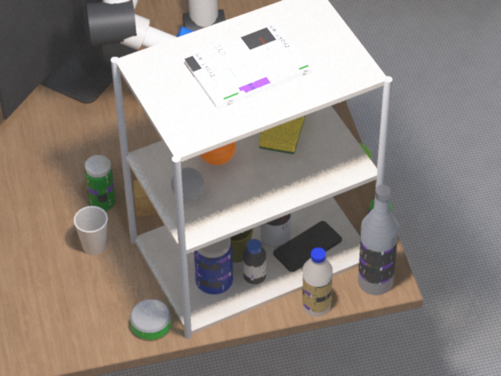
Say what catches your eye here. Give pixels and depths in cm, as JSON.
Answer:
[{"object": "can", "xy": [150, 319], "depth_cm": 331.6}, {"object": "cup", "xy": [91, 229], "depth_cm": 348.1}]

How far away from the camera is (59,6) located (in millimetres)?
3604

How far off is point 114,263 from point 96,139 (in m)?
0.362

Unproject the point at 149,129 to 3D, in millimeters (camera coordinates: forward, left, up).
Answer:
(3704, 232, 135)

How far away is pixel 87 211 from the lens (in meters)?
3.443

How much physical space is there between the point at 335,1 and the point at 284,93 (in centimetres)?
206.1

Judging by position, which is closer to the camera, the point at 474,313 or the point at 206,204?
the point at 206,204

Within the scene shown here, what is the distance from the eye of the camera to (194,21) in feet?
12.162

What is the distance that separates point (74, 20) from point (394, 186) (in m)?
1.226

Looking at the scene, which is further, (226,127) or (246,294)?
(246,294)

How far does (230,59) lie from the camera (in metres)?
3.042

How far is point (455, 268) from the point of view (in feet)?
14.245

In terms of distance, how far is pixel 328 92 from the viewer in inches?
118.28

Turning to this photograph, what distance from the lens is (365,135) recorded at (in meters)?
4.653

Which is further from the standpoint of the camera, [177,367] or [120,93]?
[177,367]

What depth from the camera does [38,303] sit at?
3.389 meters

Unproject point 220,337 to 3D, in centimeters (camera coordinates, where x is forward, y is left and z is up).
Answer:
(332.9, 6.3, -31.0)

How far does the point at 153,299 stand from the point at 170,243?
0.170 metres
